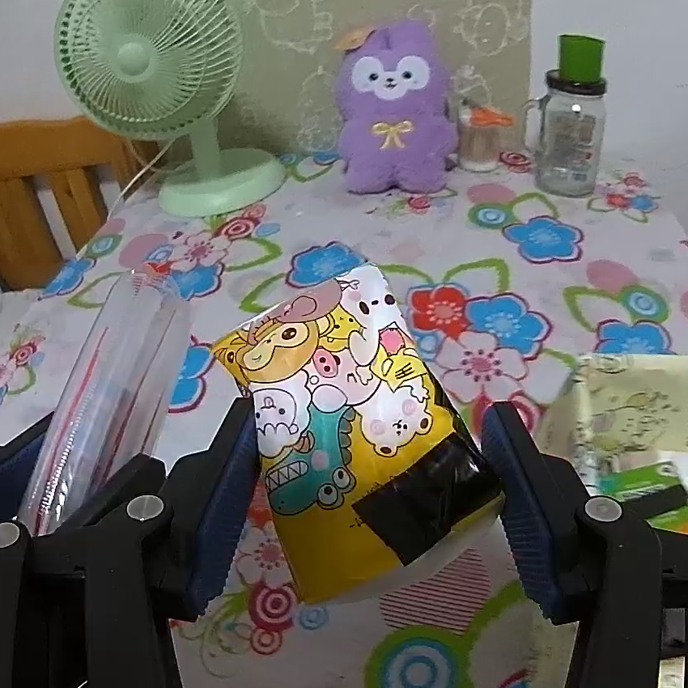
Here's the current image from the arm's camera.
Query: Suppose scene points in front of the lens get negative z values. Which object's z is the maximum of the two, the yellow cartoon-print soft pack or the green lid?
[1] the yellow cartoon-print soft pack
[2] the green lid
Result: [1]
Query: If paint floods the photo upward from the bottom, does the yellow cartoon-print soft pack stay clear of it longer than the green lid?
[1] yes
[2] no
Result: [2]
Query: To have a horizontal scan of the image reach the purple plush toy before the green lid, should it begin at the left or right edge?
[1] right
[2] left
Result: [2]
Query: Along the image's horizontal, which way should someone push the green lid to move it toward the purple plush toy, left or right?
[1] right
[2] left
Result: [2]
Query: If the green lid and the yellow cartoon-print soft pack swapped places, would the green lid end up farther from the camera than it is now?
[1] yes
[2] no
Result: [2]
Query: Reading the picture downward from its upper edge, which comes last, the yellow cartoon-print soft pack or the green desk fan?
[1] the green desk fan
[2] the yellow cartoon-print soft pack
Result: [2]
